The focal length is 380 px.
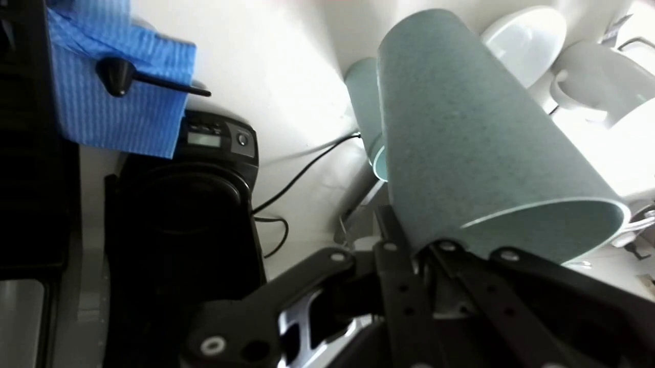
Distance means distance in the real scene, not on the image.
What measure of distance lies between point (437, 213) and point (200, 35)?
336 millimetres

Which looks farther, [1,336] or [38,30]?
[1,336]

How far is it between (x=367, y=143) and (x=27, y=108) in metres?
0.323

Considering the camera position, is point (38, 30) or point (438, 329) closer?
point (438, 329)

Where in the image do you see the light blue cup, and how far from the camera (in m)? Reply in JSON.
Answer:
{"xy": [476, 128], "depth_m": 0.136}

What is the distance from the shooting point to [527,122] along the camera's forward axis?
5.33 inches

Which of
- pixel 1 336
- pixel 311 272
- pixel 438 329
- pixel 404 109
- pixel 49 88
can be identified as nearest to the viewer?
pixel 438 329

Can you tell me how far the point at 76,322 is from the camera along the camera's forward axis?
52.1cm

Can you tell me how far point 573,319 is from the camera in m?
0.103

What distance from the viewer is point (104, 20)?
0.327 m

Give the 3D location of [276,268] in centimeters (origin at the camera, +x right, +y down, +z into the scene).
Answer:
(-10.2, 15.3, 70.4)

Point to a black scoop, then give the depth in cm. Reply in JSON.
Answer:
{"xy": [116, 77], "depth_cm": 35.1}

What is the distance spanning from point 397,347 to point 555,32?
538 mm

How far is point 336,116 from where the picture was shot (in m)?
0.517

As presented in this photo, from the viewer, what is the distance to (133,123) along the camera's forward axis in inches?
15.63

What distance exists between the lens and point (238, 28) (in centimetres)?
38.0

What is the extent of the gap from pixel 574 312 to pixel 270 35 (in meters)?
0.376

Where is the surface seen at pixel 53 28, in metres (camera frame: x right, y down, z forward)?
(-0.229, -0.132, 0.311)

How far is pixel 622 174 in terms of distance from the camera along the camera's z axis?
0.967 m

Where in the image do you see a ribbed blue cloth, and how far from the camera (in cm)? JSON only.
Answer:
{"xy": [128, 120], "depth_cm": 39.6}
